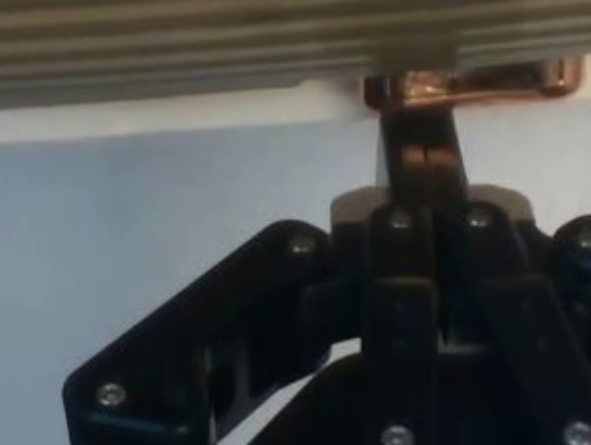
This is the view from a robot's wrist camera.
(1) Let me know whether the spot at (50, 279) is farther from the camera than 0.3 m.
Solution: Yes
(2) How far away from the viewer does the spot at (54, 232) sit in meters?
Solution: 0.431 m
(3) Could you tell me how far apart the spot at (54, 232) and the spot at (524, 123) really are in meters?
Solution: 0.168 m
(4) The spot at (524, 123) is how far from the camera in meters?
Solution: 0.403 m
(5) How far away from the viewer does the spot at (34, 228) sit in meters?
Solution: 0.431 m
